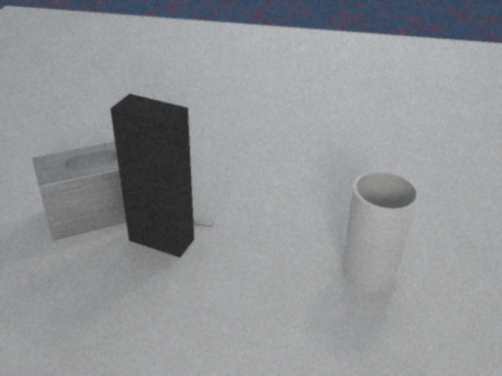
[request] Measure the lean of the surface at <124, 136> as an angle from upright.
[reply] 0°
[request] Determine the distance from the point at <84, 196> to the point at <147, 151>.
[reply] 73mm
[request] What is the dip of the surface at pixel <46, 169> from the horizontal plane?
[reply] 0°
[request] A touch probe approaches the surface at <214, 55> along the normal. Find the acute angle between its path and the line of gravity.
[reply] 0°
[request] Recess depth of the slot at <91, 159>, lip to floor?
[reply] 5mm
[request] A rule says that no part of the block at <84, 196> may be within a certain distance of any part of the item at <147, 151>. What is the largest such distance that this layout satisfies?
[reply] 7mm
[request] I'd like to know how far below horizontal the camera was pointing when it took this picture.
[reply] 37°
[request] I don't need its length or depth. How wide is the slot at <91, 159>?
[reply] 17mm
